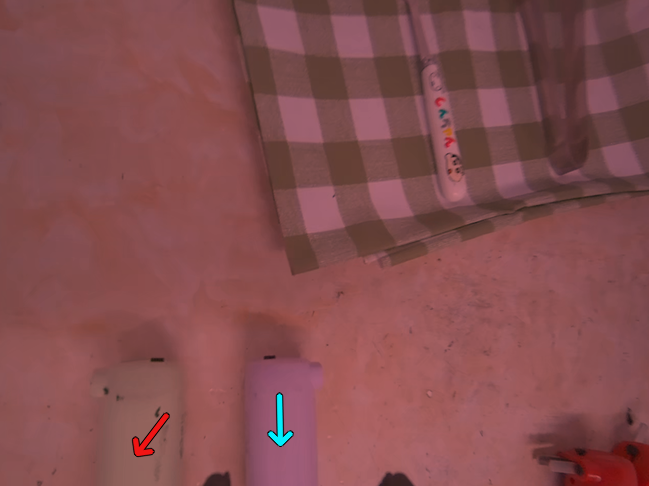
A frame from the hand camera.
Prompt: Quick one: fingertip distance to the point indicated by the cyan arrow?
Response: ~71 millimeters

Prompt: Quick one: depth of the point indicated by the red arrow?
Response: ~149 millimeters

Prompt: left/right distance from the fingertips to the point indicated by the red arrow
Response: left: 70 millimeters

